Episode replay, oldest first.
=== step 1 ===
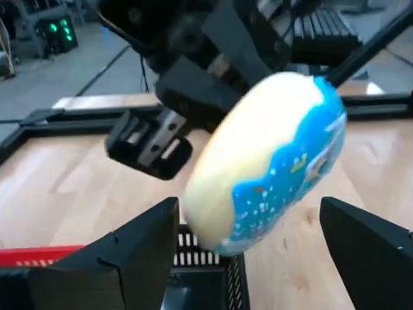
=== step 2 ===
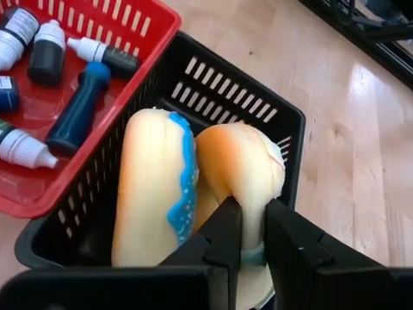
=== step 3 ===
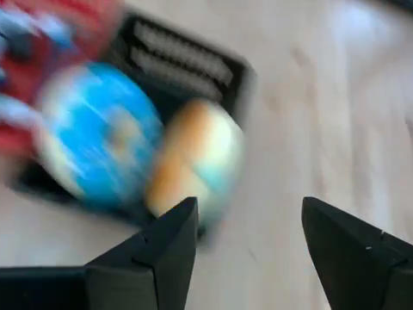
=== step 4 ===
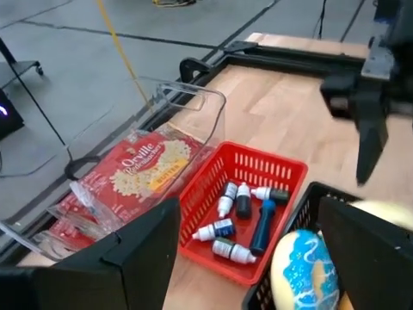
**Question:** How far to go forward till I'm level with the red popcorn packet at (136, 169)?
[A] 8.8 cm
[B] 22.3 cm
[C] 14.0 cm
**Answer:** [B] 22.3 cm

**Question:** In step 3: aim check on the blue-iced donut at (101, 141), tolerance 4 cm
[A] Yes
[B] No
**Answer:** [B] No

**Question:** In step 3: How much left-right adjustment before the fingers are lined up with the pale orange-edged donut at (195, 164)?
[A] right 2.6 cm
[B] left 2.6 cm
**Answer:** [B] left 2.6 cm

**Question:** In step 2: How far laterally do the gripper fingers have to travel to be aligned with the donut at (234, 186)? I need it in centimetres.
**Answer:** left 0.6 cm

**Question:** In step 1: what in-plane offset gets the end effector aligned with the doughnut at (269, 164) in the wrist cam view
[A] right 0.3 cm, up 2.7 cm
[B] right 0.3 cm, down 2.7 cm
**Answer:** [A] right 0.3 cm, up 2.7 cm

